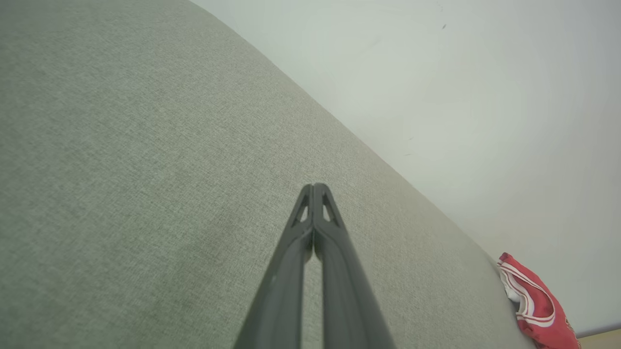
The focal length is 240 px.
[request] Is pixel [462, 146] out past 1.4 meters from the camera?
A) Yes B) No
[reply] B)
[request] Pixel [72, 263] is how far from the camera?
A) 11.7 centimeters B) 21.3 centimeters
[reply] A)
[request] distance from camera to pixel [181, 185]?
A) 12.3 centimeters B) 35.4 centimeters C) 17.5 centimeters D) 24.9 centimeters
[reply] C)
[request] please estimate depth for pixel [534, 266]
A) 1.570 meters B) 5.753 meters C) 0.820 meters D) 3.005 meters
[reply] C)
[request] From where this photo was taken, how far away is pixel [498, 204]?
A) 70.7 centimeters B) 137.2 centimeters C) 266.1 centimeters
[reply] A)
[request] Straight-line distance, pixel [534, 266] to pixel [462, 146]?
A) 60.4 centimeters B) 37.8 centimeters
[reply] A)
